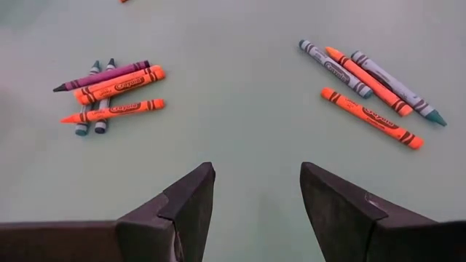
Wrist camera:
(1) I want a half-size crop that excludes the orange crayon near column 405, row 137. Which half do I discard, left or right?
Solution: Right.
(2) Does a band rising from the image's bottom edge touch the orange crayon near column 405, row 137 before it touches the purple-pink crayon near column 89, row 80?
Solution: Yes.
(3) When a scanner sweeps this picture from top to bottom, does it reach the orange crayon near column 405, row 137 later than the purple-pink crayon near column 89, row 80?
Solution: Yes.
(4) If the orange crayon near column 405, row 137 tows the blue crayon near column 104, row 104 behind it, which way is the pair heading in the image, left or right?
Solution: Right.
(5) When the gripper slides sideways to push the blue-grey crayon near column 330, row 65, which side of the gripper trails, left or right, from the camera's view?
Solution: Left.
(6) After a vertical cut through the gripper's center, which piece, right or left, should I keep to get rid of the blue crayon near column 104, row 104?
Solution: Right.
